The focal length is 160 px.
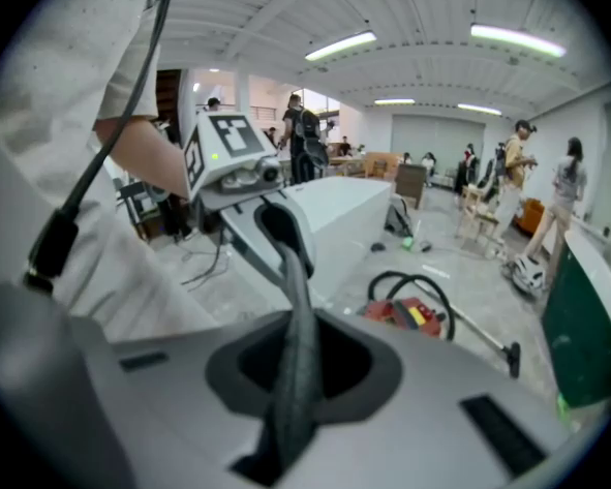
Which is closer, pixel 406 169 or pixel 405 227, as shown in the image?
pixel 405 227

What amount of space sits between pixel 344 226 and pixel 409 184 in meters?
2.383

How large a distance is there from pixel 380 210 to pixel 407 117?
19.793 ft

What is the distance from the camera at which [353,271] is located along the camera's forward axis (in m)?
1.225

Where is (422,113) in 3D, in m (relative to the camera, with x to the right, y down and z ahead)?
(4.170, -4.603, 3.610)

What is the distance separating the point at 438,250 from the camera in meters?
1.354

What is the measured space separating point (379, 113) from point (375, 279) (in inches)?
272.35

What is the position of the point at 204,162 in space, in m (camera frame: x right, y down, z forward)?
(-0.092, -0.072, 0.115)

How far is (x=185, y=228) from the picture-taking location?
1.775 metres

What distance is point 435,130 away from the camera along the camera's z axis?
3672mm

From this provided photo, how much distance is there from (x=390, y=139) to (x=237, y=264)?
22.601 ft

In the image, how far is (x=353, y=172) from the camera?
5322 millimetres

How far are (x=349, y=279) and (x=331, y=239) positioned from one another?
55.7 cm

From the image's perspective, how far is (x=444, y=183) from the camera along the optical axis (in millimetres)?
4236

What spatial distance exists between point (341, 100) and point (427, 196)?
4.173 m

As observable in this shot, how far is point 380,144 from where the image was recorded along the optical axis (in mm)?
5250

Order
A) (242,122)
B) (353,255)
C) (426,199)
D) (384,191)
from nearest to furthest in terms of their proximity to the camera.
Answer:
(242,122), (353,255), (384,191), (426,199)

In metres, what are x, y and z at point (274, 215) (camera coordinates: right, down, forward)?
(-0.038, -0.036, 0.188)

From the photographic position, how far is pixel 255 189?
164mm

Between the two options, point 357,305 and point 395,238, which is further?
point 395,238

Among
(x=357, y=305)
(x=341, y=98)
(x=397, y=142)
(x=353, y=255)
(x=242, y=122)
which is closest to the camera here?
(x=242, y=122)

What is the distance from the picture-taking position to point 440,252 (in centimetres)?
132.2
